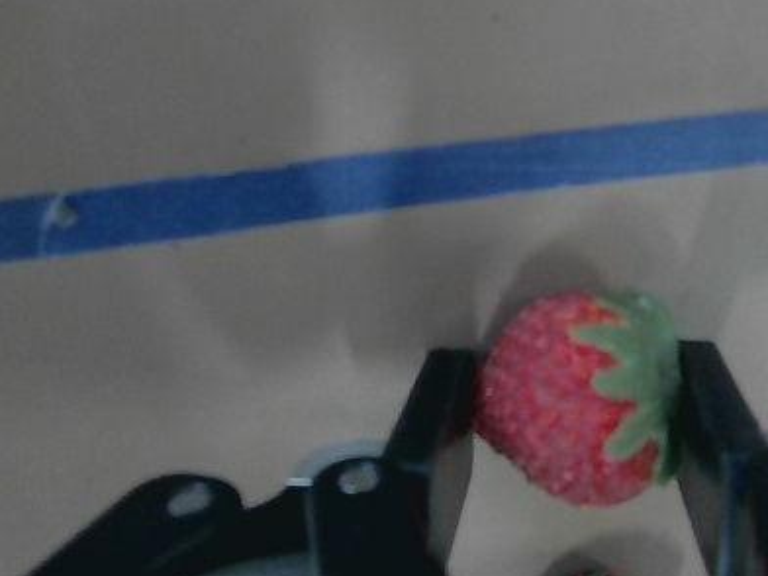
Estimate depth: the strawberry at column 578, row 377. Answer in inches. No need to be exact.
5
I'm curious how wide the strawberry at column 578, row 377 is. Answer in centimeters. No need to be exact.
3
